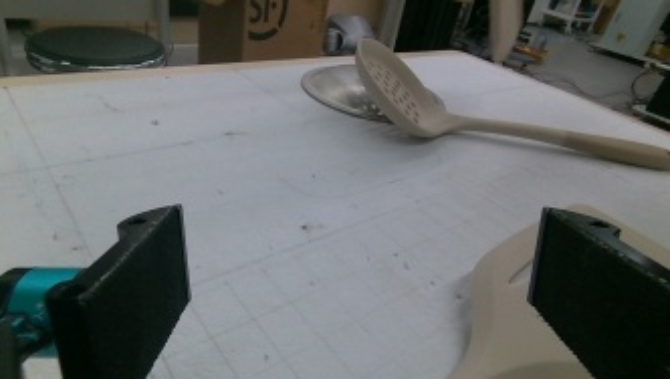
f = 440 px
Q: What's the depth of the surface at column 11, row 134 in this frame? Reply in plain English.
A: It's roughly 27.7 cm from the lens.
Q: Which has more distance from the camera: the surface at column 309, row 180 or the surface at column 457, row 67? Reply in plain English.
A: The surface at column 457, row 67 is the farther one.
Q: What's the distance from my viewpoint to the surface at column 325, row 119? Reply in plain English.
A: Estimated at 38.9 cm.
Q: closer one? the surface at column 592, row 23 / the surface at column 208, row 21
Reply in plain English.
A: Going with the surface at column 208, row 21.
